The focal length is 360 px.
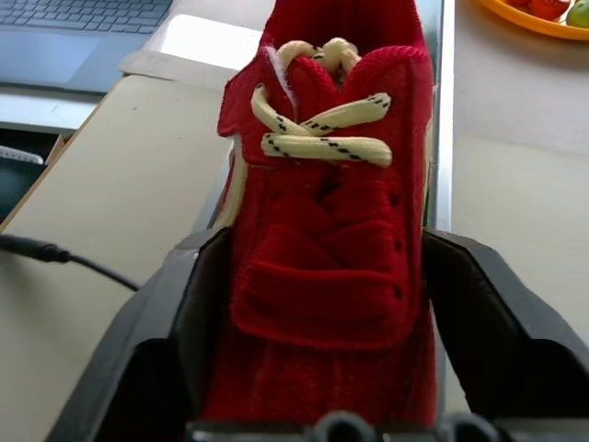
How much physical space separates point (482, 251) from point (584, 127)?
23.0cm

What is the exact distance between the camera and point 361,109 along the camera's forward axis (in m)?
0.087

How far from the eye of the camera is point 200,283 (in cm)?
7.6

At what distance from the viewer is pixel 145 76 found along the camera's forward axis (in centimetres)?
26.5

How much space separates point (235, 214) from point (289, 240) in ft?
0.080

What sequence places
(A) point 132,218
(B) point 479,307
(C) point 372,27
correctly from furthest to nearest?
(A) point 132,218 > (C) point 372,27 > (B) point 479,307

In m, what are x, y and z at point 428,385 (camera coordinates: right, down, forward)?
(0.029, 0.035, 0.078)

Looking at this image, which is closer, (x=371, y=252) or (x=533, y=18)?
(x=371, y=252)

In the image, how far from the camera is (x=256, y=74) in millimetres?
104

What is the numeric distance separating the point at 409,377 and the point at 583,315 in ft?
0.393

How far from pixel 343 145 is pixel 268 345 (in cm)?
4.8

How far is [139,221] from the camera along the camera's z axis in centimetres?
18.3

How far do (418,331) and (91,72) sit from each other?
430 mm

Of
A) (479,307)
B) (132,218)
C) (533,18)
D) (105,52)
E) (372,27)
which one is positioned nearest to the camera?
(479,307)

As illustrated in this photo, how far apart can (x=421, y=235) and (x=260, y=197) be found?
4.2 centimetres

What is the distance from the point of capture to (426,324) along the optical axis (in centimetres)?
8.1

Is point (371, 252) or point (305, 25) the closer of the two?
point (371, 252)

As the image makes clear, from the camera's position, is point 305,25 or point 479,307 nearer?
point 479,307

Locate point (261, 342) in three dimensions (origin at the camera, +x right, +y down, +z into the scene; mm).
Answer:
(-7, 26, 78)

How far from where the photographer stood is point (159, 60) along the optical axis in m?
0.274

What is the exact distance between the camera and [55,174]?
0.703 feet

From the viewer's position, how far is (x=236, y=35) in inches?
11.42

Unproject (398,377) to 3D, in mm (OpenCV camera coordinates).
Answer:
(22, 33, 76)
